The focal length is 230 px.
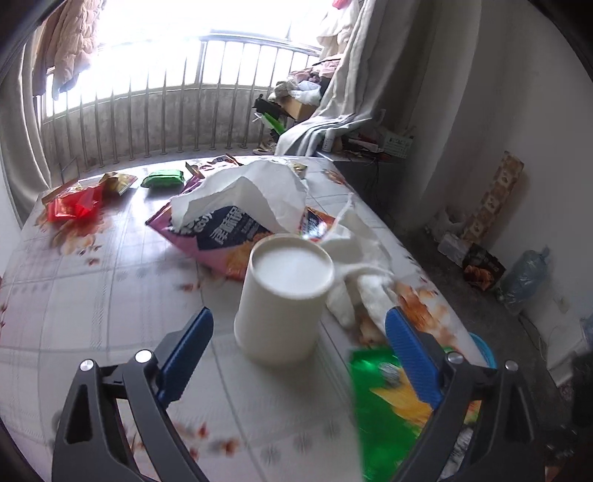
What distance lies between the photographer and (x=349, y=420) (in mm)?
139

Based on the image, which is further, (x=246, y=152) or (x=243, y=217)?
(x=246, y=152)

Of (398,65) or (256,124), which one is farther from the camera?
(256,124)

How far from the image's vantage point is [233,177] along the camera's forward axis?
234mm

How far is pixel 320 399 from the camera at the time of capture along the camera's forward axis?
0.500ft

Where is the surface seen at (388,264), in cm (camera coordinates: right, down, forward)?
(10.8, 1.9, 24.5)

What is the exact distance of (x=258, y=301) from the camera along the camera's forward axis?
130mm

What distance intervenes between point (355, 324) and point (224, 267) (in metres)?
0.15

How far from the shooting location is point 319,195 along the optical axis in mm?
389

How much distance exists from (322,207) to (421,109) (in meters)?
1.14

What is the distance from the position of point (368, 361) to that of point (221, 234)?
8.08 inches

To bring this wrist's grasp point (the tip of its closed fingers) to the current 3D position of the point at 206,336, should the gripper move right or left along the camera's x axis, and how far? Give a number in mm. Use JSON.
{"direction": "left", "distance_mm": 40}

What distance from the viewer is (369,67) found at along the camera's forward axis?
743 mm

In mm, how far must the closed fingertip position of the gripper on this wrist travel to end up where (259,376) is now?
76

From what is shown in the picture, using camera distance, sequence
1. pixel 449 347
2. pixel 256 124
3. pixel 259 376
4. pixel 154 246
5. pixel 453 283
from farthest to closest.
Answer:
pixel 256 124 > pixel 453 283 > pixel 154 246 > pixel 449 347 > pixel 259 376

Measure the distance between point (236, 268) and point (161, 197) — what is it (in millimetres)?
201

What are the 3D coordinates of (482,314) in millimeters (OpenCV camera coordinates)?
(1002, 352, 860)

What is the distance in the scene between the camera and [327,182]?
0.44m

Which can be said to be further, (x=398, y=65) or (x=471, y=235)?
(x=471, y=235)

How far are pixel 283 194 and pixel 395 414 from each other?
245 mm

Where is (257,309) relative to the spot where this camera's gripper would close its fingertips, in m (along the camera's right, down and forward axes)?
(-0.022, 0.003, 0.004)

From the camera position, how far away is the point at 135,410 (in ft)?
0.12

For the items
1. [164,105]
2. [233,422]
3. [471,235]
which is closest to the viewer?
[233,422]

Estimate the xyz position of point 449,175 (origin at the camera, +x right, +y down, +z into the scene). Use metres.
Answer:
(0.959, -0.447, 1.112)

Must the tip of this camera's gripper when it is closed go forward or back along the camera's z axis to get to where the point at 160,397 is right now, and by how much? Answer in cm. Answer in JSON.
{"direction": "back", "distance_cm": 8.0}

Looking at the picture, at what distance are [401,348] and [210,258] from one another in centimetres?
20.6

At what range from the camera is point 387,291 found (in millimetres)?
204
